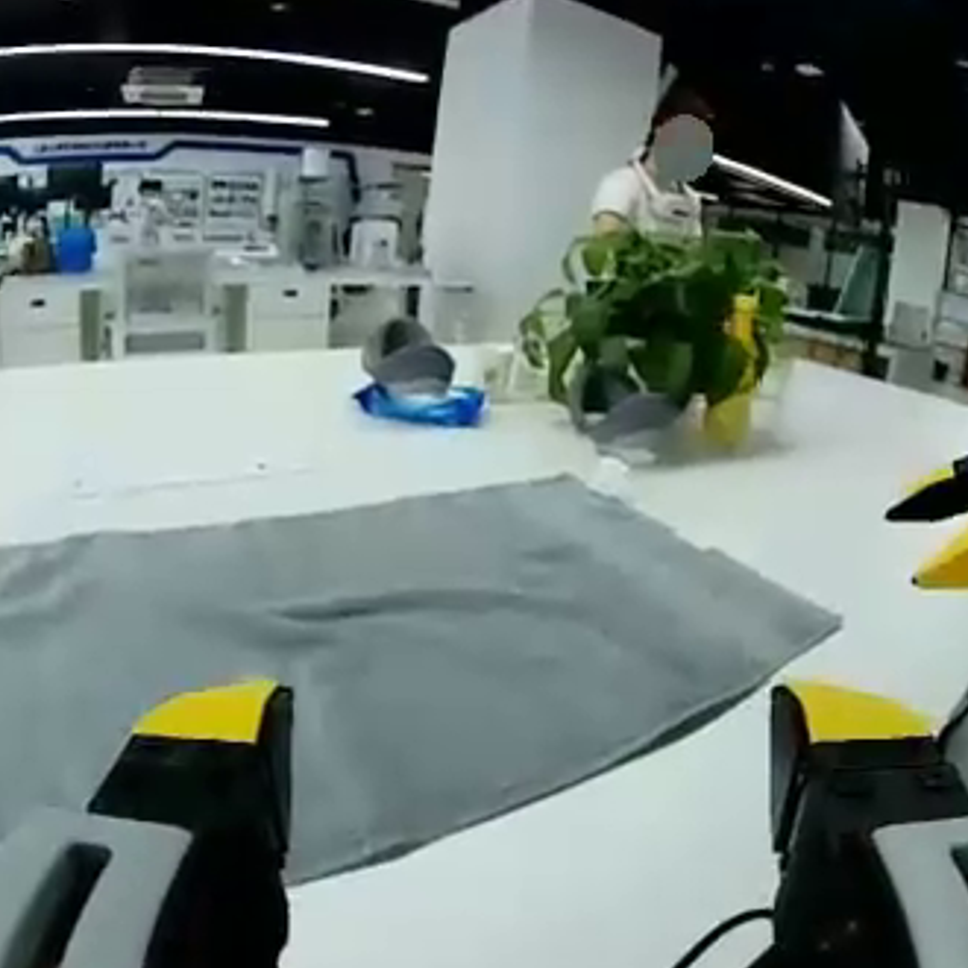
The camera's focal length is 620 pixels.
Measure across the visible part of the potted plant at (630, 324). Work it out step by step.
Physical size ≈ 37.9 cm
Opposite edges: (523, 324), (781, 324)
Size in pixels = 781 − 523 = 258 px
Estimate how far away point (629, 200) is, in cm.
178.9
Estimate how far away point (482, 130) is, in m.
3.625
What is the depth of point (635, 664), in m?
0.360
